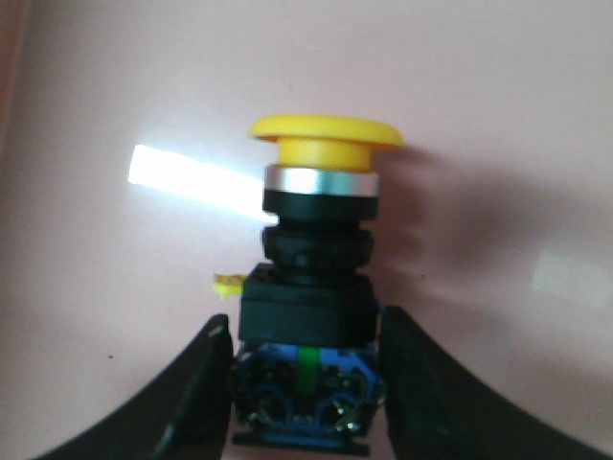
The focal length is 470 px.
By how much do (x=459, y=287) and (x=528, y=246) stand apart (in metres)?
0.023

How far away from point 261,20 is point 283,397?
103 mm

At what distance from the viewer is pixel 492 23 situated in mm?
137

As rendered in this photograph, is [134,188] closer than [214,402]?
No

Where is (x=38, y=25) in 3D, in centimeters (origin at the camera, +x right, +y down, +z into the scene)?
(-7.8, -5.7, 14.0)

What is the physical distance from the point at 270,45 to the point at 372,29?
30mm

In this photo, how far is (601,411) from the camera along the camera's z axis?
142mm

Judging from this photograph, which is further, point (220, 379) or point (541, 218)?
point (541, 218)

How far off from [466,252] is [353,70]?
0.063m

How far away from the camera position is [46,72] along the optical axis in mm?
140

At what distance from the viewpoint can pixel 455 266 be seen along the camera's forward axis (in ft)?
0.460

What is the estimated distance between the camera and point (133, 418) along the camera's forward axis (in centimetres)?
7.2

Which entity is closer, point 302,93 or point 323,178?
point 323,178

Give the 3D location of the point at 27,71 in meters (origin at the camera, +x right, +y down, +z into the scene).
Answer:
(-0.082, -0.044, 0.141)

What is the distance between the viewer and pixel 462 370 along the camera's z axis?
8.5 cm

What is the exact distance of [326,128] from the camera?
0.318ft

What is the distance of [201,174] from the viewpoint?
0.463 ft

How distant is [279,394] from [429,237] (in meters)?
0.065

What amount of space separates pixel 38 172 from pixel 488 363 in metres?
0.146

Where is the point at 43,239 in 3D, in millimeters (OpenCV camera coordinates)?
(-78, 6, 143)

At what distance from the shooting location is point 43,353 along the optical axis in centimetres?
14.5
